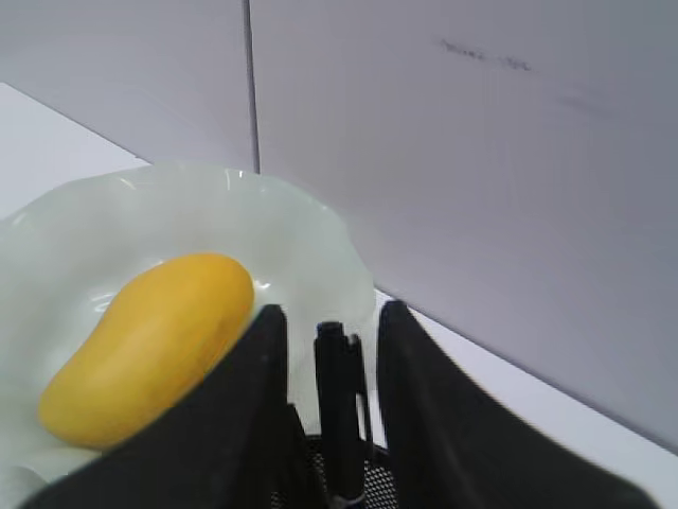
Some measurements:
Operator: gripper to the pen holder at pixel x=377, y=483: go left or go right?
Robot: right
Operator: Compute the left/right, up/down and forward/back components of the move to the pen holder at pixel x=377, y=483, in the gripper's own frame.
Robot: right: 1.8 cm, down: 10.9 cm, forward: 5.4 cm
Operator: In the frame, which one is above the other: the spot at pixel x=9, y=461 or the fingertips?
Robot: the fingertips
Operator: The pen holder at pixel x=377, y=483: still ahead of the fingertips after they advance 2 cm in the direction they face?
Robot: yes
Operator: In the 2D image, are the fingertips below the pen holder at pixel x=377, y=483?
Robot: no
